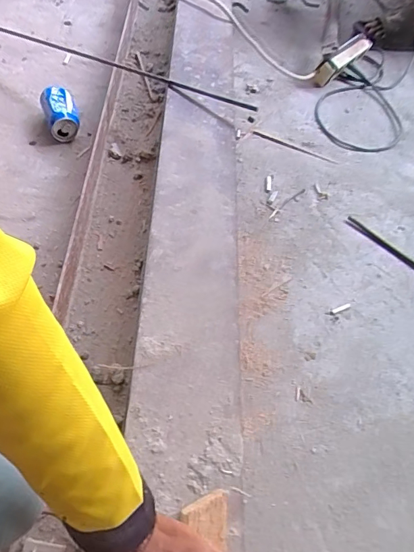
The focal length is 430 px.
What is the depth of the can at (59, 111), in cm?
88.9
